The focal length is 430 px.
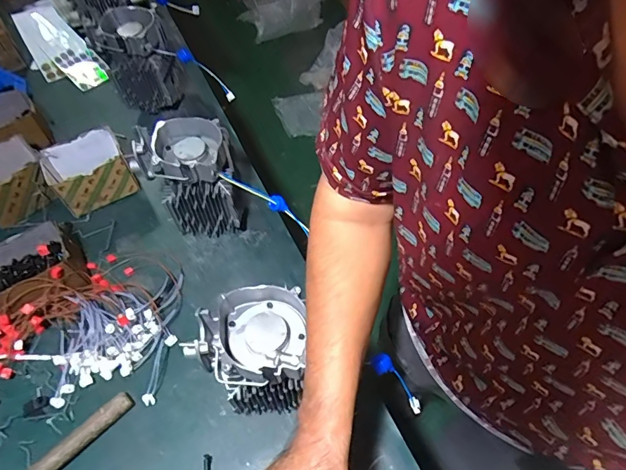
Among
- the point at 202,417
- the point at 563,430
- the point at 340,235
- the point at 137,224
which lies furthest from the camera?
the point at 137,224

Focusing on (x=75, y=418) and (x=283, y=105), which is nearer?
(x=75, y=418)

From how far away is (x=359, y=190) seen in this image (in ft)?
1.252

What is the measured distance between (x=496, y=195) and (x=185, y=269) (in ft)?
2.174

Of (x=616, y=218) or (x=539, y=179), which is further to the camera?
(x=539, y=179)

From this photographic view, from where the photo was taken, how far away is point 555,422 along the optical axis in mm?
324

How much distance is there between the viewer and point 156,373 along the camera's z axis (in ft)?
2.263

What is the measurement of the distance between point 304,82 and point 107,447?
1.945 metres

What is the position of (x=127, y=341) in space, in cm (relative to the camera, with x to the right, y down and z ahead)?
(-30.0, 17.3, 70.2)

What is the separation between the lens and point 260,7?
2502mm

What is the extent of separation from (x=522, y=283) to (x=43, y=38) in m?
1.195

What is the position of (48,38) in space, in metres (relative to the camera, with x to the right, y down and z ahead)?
(-0.633, -0.470, 1.038)

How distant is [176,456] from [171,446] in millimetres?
17

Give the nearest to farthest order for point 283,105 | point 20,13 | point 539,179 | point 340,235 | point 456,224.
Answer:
point 539,179 < point 456,224 < point 340,235 < point 20,13 < point 283,105

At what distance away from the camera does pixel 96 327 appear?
70.1 cm

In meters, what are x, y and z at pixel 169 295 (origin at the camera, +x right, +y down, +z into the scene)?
(-0.251, 0.105, 0.759)

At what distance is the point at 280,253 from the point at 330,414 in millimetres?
427

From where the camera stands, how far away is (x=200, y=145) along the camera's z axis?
0.704 metres

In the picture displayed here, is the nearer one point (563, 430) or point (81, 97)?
point (563, 430)

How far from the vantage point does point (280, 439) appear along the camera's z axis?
0.639 meters

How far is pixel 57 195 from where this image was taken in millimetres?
835

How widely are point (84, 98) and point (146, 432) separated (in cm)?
83.7

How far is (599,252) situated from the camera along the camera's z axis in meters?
0.204
